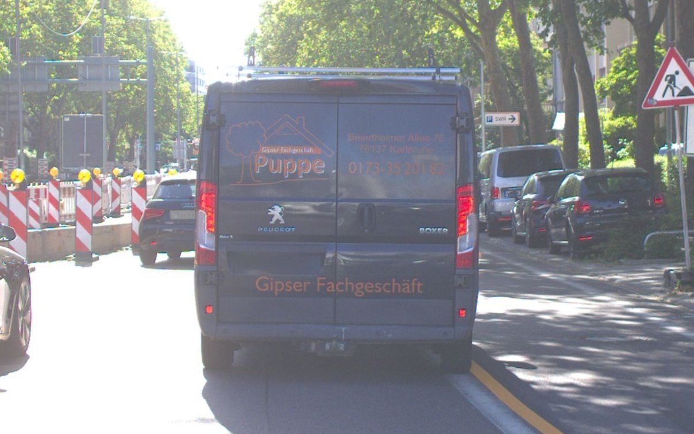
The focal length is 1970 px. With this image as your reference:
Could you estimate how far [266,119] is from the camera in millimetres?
13499

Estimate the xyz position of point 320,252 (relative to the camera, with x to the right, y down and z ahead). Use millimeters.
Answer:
(-180, 240, 13507)

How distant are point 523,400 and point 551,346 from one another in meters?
4.09

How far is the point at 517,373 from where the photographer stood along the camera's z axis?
591 inches

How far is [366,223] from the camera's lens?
13.5m

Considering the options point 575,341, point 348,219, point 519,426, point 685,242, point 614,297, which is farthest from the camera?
point 685,242

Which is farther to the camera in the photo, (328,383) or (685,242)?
(685,242)

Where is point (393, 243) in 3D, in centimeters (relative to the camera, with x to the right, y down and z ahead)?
(32, 18, 1357)

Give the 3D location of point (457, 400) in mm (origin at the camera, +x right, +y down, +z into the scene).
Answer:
(739, 1222, 13264)

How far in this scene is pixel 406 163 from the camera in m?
13.5

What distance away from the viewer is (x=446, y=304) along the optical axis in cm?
1347

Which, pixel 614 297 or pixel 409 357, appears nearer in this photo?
pixel 409 357

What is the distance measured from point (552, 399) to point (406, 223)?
1.55 meters

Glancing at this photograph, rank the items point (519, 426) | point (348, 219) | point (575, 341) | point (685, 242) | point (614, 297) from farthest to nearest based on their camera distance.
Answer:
1. point (685, 242)
2. point (614, 297)
3. point (575, 341)
4. point (348, 219)
5. point (519, 426)

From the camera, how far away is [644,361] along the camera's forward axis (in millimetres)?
16119

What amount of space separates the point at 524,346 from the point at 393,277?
4.13 meters

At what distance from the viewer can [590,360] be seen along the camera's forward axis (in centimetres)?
1618

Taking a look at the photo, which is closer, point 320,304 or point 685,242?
point 320,304

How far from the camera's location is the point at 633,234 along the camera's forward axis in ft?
101

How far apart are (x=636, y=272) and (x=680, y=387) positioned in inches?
543

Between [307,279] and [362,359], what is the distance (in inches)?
27.4

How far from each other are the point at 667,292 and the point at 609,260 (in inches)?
299

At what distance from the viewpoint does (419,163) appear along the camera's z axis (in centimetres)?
1349
